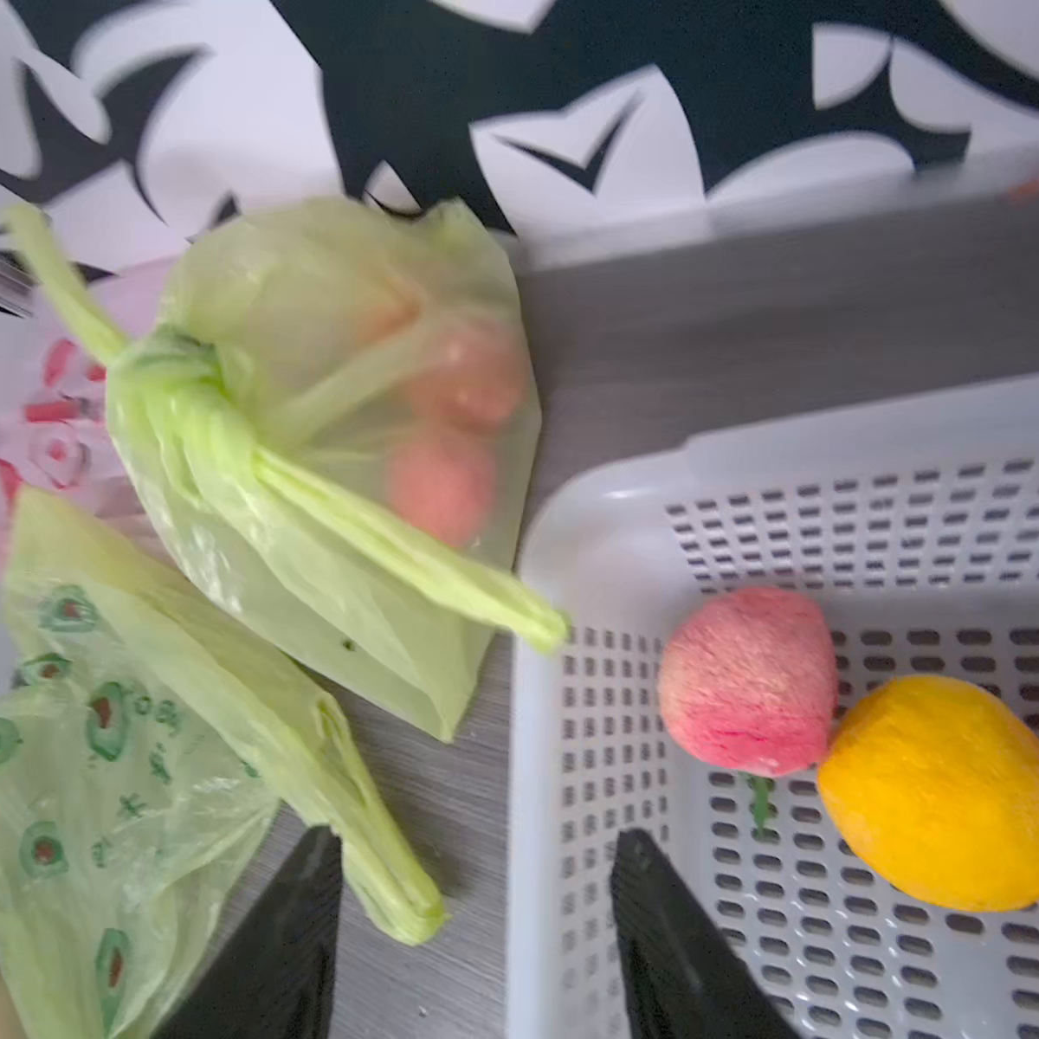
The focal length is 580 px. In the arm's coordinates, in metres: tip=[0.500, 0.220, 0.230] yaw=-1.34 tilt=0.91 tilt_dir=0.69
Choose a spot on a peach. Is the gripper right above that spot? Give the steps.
Peach: at (441, 483)
Spot straight below the gripper: (718, 781)
Gap right in the picture ~ -0.107 m
Gap up in the picture ~ 0.129 m
Picture right, in the arm's axes = (cos(yaw), sin(yaw)) = (cos(-1.34), sin(-1.34)) = (0.229, -0.973)
Picture up, in the arm's axes = (-sin(yaw), cos(yaw)) = (0.973, 0.229)
Move = gap right * picture right + gap up * picture up = -0.107 * (0.229, -0.973) + 0.129 * (0.973, 0.229) = (0.101, 0.134) m
Goal = tip + move = (0.500, 0.220) + (0.101, 0.134) = (0.601, 0.354) m
Length of the move = sqrt(0.101**2 + 0.134**2) = 0.168 m
Lined up (within 0.02 m)? 0.168 >= 0.02, so no
